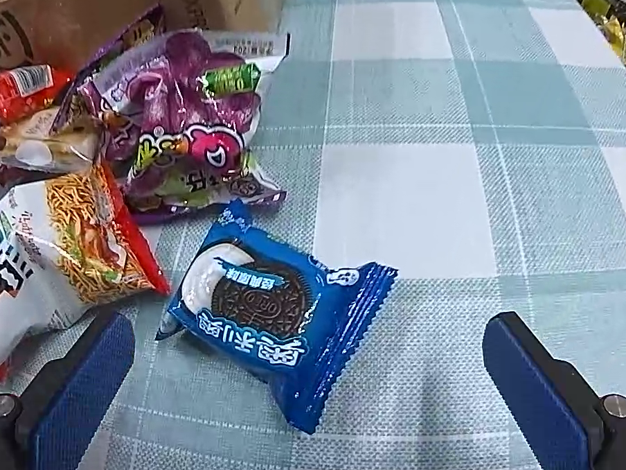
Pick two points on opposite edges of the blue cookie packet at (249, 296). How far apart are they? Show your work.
True span ≈ 7.2 cm
Edge pixels: (189, 264), (353, 353)
Span in the image = √((353 - 189)² + (353 - 264)²) = 187 px
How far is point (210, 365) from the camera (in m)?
0.172
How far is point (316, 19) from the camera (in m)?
0.327
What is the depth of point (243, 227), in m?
0.178
